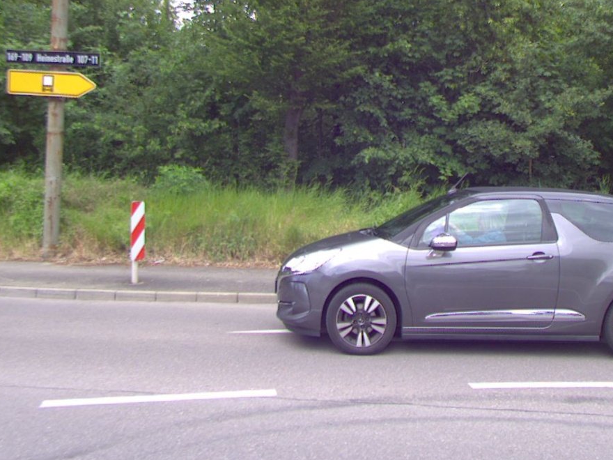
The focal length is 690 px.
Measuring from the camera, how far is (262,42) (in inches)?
523

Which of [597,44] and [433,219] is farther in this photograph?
[597,44]

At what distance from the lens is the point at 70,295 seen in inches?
345

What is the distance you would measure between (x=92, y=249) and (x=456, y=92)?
848cm

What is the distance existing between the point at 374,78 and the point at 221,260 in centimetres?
540

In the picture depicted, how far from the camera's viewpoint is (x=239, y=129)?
54.6 feet

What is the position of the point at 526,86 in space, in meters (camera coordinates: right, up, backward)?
(4.47, 2.78, -13.59)

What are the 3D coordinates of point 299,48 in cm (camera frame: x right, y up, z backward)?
(-13, 341, -1334)

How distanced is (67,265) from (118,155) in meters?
6.45

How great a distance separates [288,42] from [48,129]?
5.97 m

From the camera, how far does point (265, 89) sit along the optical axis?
16549 mm

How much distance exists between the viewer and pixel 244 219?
1119 cm

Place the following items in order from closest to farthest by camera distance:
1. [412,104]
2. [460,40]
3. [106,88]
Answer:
[460,40] → [412,104] → [106,88]

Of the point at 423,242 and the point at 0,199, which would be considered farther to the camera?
the point at 0,199

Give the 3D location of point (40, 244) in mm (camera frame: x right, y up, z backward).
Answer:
(-4250, -206, -11434)

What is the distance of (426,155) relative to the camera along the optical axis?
1396 cm

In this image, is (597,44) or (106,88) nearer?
(597,44)

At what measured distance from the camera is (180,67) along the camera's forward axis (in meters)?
15.8

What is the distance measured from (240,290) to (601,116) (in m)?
10.3

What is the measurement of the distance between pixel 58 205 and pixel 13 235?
0.81 meters

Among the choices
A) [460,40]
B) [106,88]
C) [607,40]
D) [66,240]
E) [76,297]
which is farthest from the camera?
[106,88]

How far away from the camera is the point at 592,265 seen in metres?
5.87

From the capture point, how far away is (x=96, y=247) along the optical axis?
1120 cm
